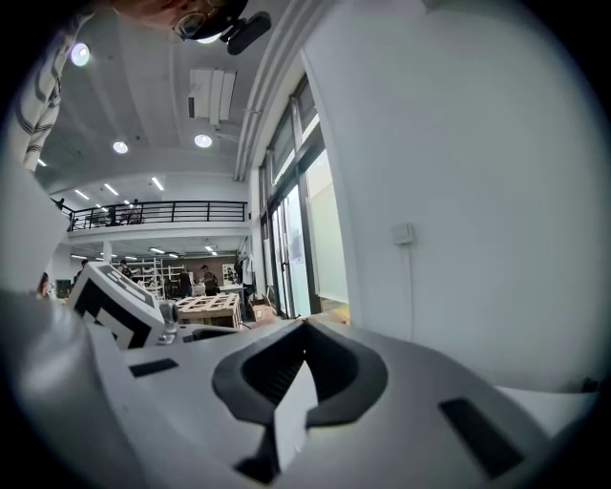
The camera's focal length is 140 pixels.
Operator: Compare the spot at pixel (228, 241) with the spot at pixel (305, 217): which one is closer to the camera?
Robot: the spot at pixel (305, 217)
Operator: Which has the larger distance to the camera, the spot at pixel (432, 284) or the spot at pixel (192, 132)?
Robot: the spot at pixel (192, 132)
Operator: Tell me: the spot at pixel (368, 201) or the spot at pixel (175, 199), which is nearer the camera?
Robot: the spot at pixel (368, 201)
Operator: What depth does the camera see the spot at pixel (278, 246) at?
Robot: approx. 2.91 m
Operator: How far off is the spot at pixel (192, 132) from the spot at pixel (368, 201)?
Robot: approx. 5.85 m
